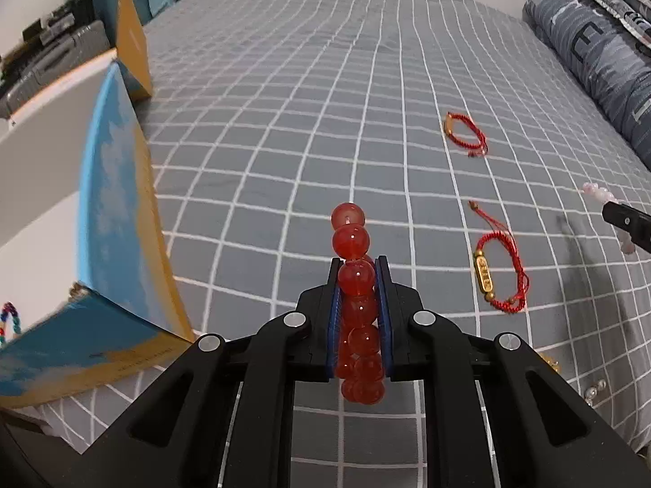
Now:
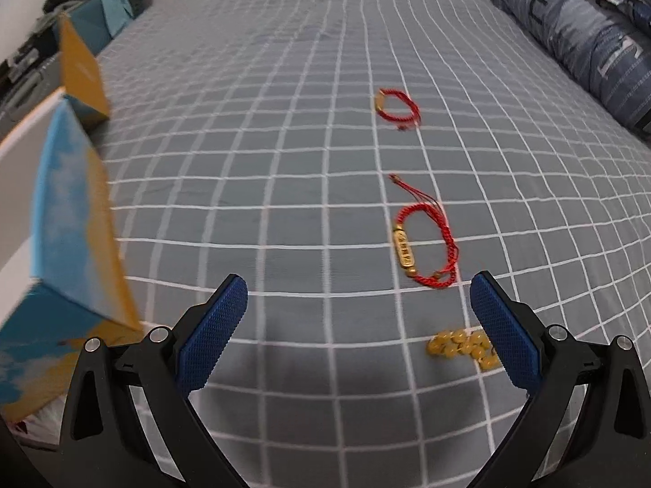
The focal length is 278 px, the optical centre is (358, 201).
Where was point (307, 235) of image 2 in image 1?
[395, 254]
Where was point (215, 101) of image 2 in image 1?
[277, 97]
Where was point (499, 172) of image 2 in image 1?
[554, 208]
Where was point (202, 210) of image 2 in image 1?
[274, 214]
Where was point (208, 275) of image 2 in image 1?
[281, 287]
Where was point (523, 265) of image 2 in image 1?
[573, 295]
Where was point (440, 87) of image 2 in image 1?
[498, 117]
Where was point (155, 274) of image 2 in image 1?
[214, 278]
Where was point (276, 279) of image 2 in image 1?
hidden
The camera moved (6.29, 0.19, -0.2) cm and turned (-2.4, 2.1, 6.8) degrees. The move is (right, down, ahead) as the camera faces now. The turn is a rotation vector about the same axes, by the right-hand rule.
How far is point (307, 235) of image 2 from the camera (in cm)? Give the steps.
In image 1: (395, 254)
Lens distortion: small
With the camera's turn undone = (395, 254) rotated by (2.4, -2.1, -6.8) degrees = (390, 238)
Shift in x = 390 - 307 = 83 px
Pixels from centre = 390 - 358 = 32 px
Depth = (focal length * move right - pixels from centre * move ahead) / shift = (278 * 6.29 - 32 * (-0.2)) / 83 = (1748.62 - (-6.4)) / 83 = 1755.02 / 83 = 21.1 cm
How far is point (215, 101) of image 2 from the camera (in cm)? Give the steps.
In image 1: (277, 97)
Lens distortion: too large to triangulate
Depth ~ 32.9 cm
